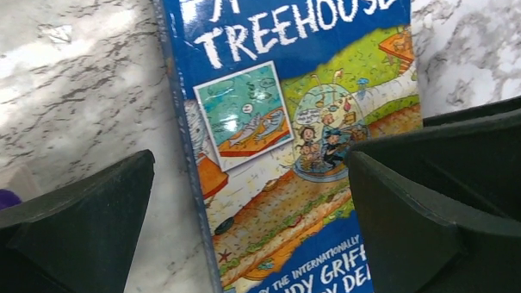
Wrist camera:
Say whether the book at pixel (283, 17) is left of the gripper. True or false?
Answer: False.
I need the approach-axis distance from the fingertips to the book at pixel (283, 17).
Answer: 50 millimeters.
